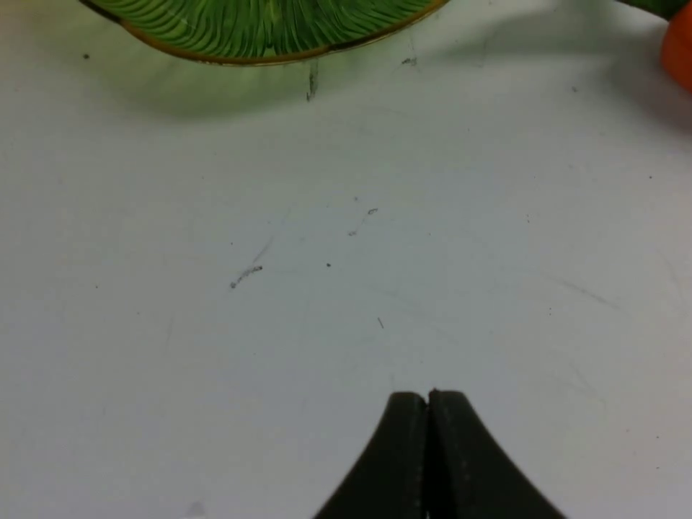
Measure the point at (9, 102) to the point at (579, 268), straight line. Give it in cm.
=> about 30.6cm
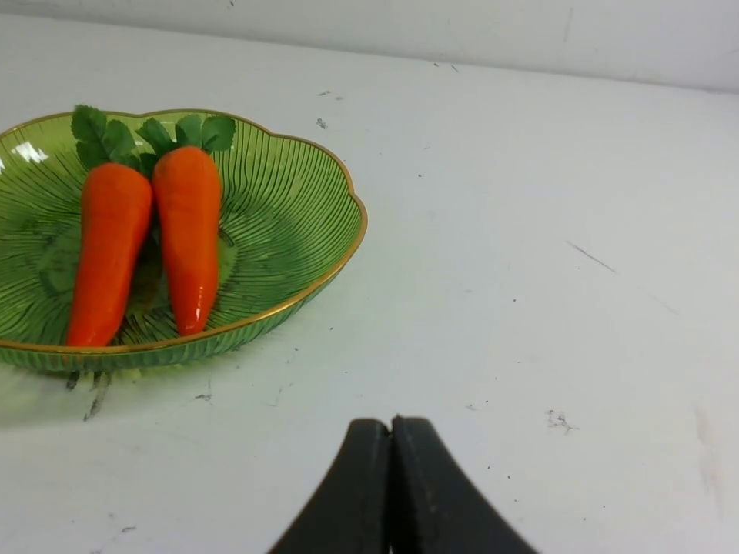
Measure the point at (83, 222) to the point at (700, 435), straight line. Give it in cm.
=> about 32.5cm
